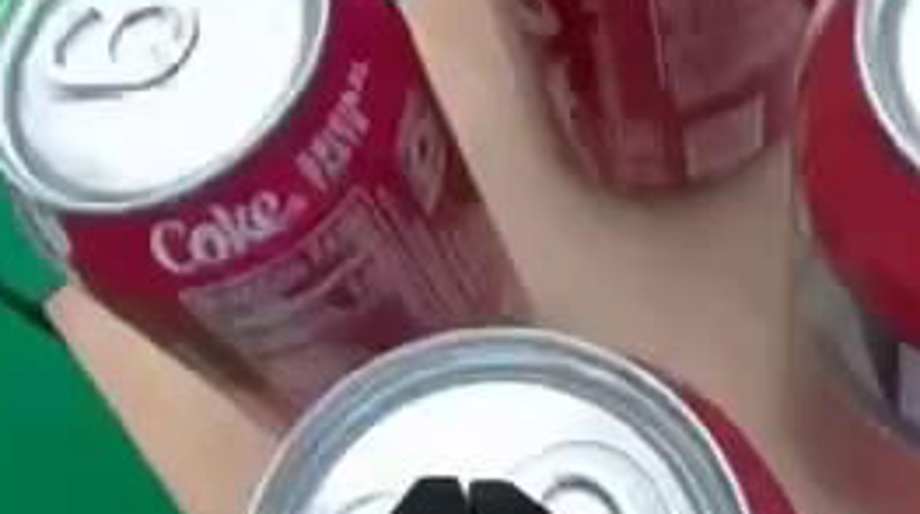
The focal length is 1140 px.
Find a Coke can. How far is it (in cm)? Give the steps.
Location: (218, 138)
Edges: (32, 234), (418, 58)
Size in pixels = sqrt((418 - 32)^2 + (234 - 58)^2) = 424 px
True size ≈ 6.0 cm
Depth = focal length * true size / size in pixels = 1140 * 6.0 / 424 = 16.1 cm
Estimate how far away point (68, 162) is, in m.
0.160
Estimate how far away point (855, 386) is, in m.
0.161
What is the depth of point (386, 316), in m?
0.181
